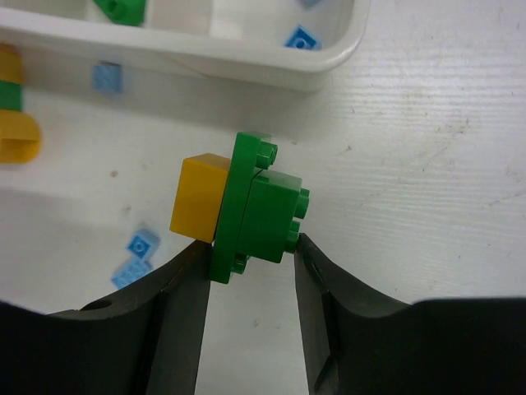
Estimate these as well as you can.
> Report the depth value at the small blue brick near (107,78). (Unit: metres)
0.210 m
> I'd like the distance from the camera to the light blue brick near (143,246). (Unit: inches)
8.6 in
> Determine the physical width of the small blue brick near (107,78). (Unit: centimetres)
1.9 cm
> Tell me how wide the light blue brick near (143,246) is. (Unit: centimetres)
1.8 cm
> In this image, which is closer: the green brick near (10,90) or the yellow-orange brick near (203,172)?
the yellow-orange brick
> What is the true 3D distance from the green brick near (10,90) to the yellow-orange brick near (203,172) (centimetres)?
19.5 cm
